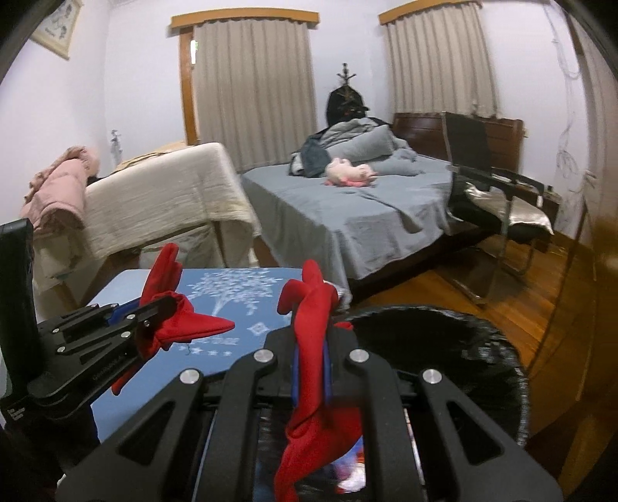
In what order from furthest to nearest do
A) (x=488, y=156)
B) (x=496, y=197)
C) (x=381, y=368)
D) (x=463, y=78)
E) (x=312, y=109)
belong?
1. (x=312, y=109)
2. (x=463, y=78)
3. (x=488, y=156)
4. (x=496, y=197)
5. (x=381, y=368)

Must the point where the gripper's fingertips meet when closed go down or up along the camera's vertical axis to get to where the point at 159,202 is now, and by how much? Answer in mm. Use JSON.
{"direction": "up", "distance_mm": 213}

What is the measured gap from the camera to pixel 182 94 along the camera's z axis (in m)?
1.891

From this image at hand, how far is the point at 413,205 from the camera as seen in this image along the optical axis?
40.46 inches

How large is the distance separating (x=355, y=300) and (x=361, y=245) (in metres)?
0.287

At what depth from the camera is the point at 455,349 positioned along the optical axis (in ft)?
0.939

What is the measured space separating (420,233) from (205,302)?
1015 millimetres

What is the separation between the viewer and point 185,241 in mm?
1920

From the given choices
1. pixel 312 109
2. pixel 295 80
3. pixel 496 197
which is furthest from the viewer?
pixel 312 109

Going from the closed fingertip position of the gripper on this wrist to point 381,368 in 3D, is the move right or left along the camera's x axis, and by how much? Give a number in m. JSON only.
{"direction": "right", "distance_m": 0.023}

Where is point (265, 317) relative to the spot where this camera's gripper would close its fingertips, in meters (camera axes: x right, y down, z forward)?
(-0.077, 0.072, 0.256)

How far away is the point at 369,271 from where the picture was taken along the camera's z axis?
1.016 meters

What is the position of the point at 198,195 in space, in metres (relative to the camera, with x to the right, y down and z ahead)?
(-0.391, -0.204, 0.743)

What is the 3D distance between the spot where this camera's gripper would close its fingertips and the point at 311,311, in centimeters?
2.1

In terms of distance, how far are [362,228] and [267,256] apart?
2.946ft

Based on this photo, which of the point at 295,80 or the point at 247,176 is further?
the point at 295,80

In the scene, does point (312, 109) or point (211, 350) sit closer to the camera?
point (211, 350)

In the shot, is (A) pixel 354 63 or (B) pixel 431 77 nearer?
(B) pixel 431 77

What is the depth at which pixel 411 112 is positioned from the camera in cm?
230.9

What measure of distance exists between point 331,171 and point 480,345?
1203mm

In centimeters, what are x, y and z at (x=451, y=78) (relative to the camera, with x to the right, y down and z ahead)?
(147.4, -182.7, 162.3)

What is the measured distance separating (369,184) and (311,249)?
50.9 centimetres

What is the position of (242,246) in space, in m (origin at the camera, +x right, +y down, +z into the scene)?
(-0.248, -0.025, 0.845)

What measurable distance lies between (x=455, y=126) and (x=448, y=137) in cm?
10.6

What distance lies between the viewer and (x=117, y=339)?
0.096m

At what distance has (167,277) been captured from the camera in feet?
0.561

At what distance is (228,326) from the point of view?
0.157 meters
